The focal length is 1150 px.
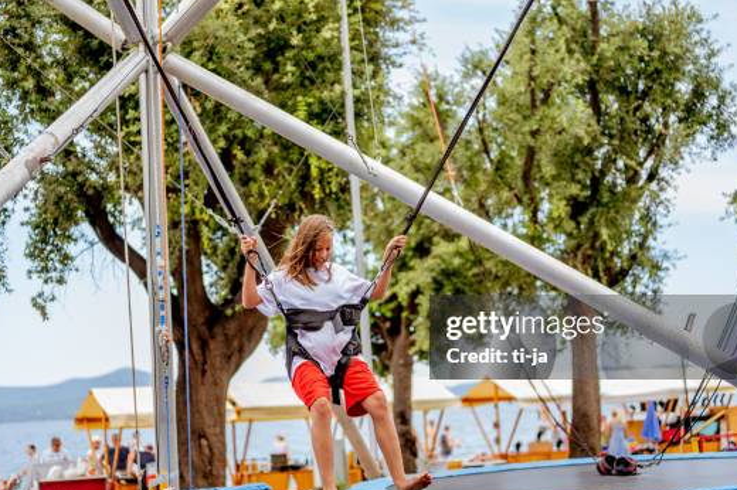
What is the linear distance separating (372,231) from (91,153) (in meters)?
4.94

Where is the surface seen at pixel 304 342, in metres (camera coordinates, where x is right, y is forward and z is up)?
(-0.24, 4.25, -0.36)

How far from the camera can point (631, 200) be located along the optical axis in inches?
497

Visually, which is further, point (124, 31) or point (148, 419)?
point (148, 419)

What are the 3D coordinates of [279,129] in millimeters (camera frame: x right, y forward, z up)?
(-465, 6035, 606)

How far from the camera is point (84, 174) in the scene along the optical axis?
10002 millimetres

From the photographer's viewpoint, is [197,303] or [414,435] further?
[414,435]

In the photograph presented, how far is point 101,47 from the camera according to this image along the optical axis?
989 cm

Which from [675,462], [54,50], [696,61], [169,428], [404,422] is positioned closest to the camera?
[169,428]

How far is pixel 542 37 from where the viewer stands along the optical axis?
13.0 meters

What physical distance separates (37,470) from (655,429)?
302 inches

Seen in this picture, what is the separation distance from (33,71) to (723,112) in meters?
7.61

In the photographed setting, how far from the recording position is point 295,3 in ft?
34.3

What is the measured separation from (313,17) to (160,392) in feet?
19.2

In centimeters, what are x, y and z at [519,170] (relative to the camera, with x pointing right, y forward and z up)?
(169, 1291, 83)

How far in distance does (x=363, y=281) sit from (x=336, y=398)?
1.47ft

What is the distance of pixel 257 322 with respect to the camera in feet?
35.7

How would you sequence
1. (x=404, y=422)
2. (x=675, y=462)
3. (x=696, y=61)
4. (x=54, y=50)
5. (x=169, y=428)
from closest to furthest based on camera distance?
1. (x=169, y=428)
2. (x=675, y=462)
3. (x=54, y=50)
4. (x=696, y=61)
5. (x=404, y=422)

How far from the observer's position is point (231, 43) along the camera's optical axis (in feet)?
32.8

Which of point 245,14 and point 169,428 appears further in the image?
point 245,14

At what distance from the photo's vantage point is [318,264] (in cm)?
433

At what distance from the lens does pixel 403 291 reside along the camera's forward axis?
14.3 meters

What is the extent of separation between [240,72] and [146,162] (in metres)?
4.71
